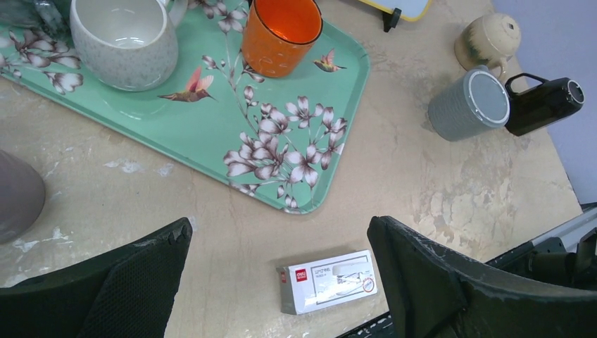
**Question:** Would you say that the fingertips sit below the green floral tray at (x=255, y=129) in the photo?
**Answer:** Yep.

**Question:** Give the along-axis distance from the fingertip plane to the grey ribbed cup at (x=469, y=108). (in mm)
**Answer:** The grey ribbed cup at (x=469, y=108): 300 mm.

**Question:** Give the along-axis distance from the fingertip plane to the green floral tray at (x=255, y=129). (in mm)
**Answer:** The green floral tray at (x=255, y=129): 226 mm.

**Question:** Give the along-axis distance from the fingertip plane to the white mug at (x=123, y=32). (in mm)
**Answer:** The white mug at (x=123, y=32): 250 mm.

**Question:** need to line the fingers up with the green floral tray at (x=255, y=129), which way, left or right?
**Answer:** Left!

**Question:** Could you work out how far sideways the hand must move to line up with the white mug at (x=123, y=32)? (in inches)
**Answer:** About 7.4 in left.

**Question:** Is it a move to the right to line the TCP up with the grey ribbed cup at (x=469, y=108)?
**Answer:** Yep

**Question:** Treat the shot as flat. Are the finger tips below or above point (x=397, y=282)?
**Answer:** The finger tips appear above point (x=397, y=282) in the shot.

